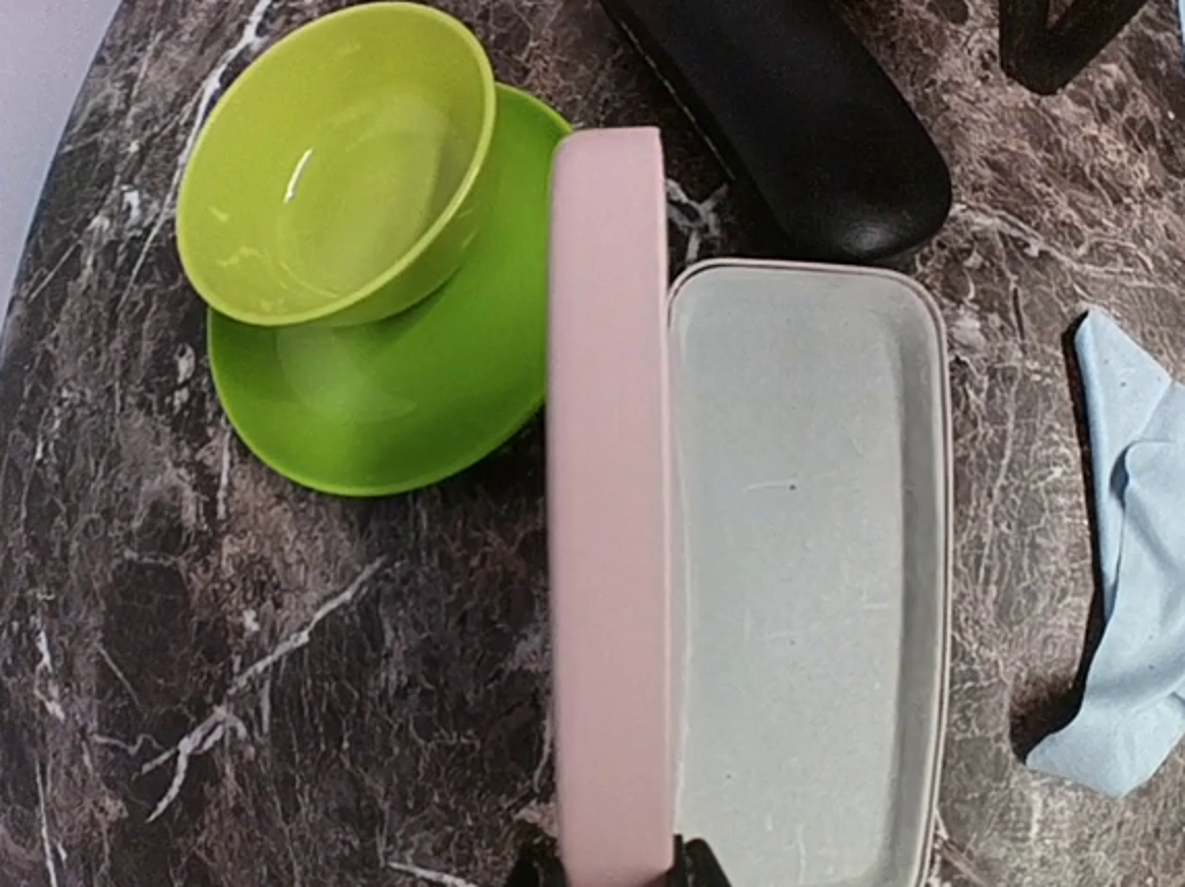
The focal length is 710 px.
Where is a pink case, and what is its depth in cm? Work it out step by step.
Location: (606, 211)
Opposite edges: (551, 559), (669, 557)
Apparent size = sqrt((669 - 551)^2 + (559 - 557)^2) = 118 px
Actual size: about 1.3 cm
Depth = focal length * actual size / apparent size = 710 * 1.3 / 118 = 7.8 cm
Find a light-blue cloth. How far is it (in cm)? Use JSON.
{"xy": [1167, 476], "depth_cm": 16.8}
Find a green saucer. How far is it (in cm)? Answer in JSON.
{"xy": [381, 408], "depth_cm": 22.4}
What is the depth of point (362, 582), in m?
0.23
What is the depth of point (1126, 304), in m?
0.18
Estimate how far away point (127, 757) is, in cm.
24.4
